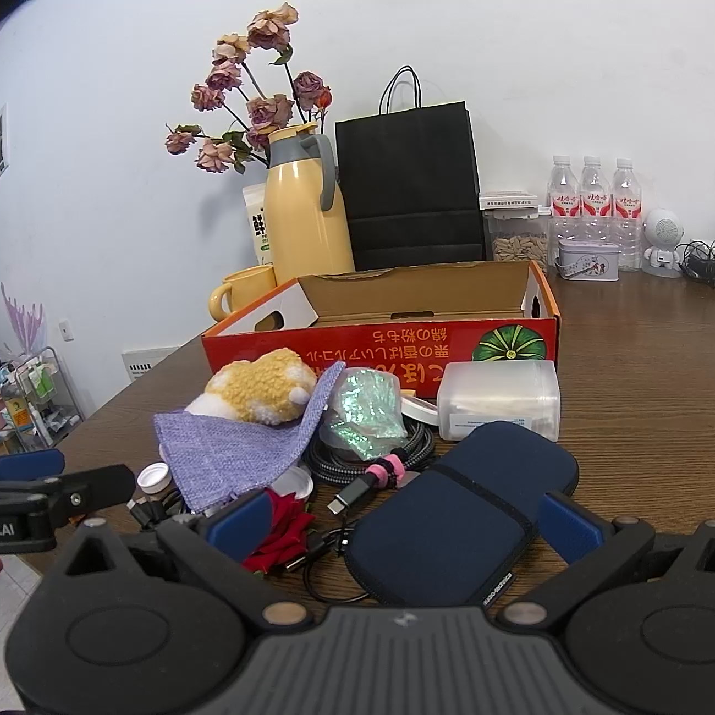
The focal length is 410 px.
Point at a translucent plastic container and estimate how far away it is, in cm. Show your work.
Position in the image: (511, 390)
Endpoints: (437, 399), (560, 400)
Size in the image = √((560 - 437)² + (400 - 399)²) = 123 px
Actual size ≈ 8.2 cm
Distance from the camera = focal length × actual size / size in the image = 410 × 8.2 / 123 = 27.3 cm
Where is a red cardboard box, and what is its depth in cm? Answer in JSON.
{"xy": [502, 306], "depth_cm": 51.5}
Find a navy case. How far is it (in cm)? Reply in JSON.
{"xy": [450, 534], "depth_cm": 18.3}
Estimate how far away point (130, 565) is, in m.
0.06
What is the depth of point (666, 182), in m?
0.61
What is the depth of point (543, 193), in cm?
70.3
